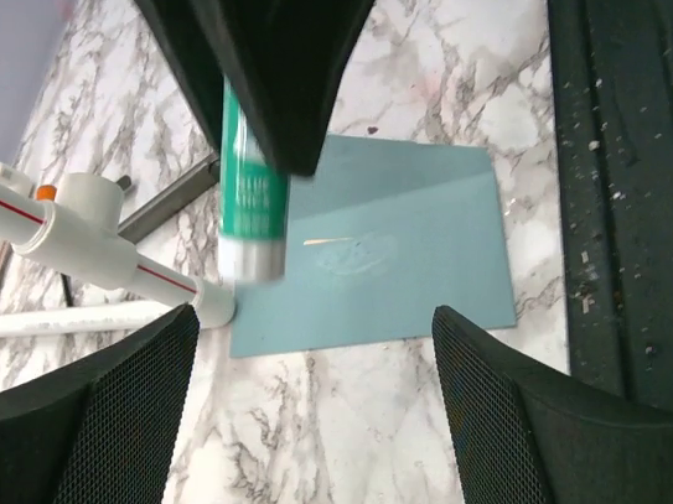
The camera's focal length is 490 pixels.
> how far between the spot at pixel 217,218 and the spot at pixel 528,84
(in cm) Reply in plain English.
The distance of the spot at pixel 217,218 from the spot at pixel 528,84 is about 28.6 centimetres.
> how far between the spot at pixel 565,271 and the spot at pixel 305,213
(in cm) Reply in plain English.
The distance of the spot at pixel 565,271 from the spot at pixel 305,213 is about 20.5 centimetres.
> how far between the spot at pixel 368,486 and the spot at pixel 479,466
(in cm) Reply in plain English.
The distance of the spot at pixel 368,486 from the spot at pixel 479,466 is about 22.2 centimetres.
